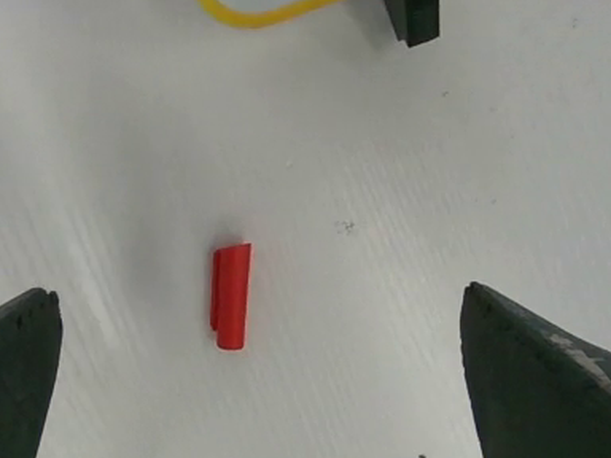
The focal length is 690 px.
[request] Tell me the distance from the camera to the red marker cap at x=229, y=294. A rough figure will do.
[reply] That's 27 centimetres.
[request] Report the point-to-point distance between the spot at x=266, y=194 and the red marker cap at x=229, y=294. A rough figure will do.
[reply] I'd say 4 centimetres.
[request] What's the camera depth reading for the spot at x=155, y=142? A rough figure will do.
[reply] Roughly 26 centimetres.
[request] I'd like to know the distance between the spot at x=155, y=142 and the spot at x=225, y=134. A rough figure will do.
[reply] roughly 3 centimetres
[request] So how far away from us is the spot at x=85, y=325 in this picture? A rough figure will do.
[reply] 27 centimetres or so.
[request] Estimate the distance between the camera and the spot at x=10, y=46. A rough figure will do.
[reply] I'd estimate 25 centimetres.
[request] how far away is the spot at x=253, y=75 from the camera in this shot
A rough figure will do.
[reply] Estimated at 27 centimetres.
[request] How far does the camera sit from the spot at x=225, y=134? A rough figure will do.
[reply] Approximately 27 centimetres.
